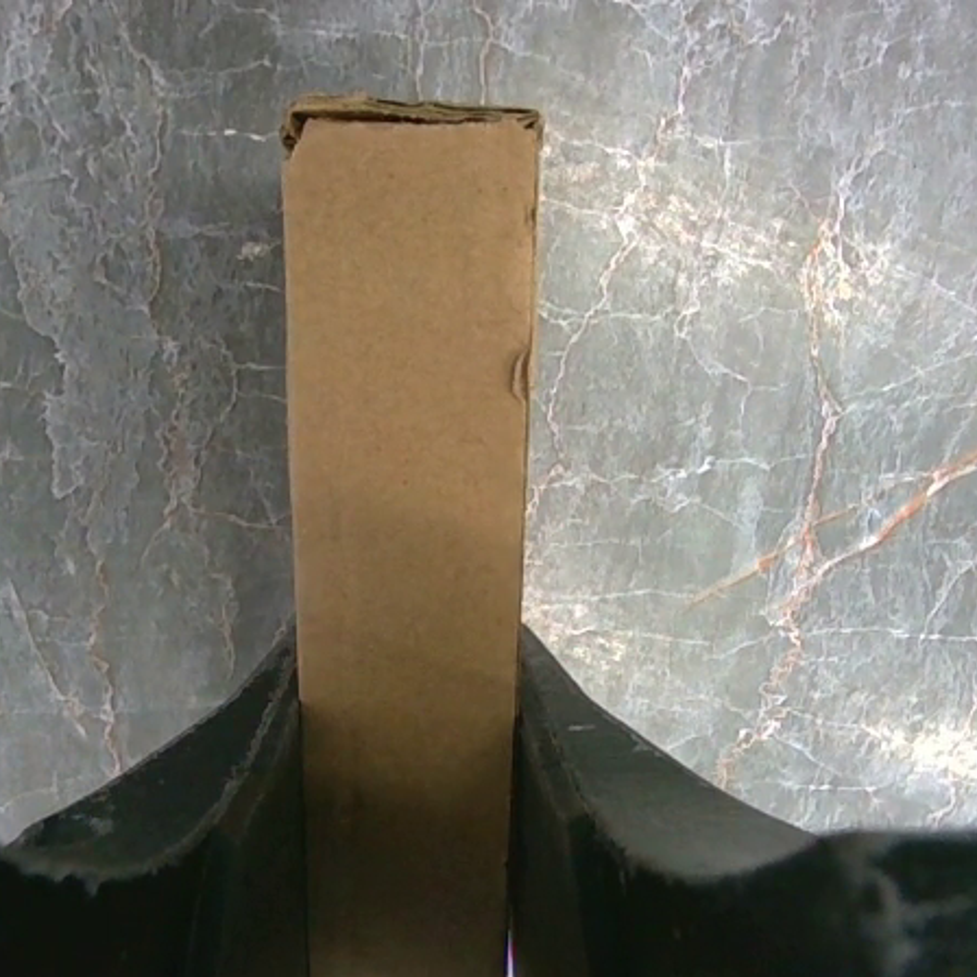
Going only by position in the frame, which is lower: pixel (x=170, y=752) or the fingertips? pixel (x=170, y=752)
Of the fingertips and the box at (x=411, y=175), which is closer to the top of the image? the box at (x=411, y=175)
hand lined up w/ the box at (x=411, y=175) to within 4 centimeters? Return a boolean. false
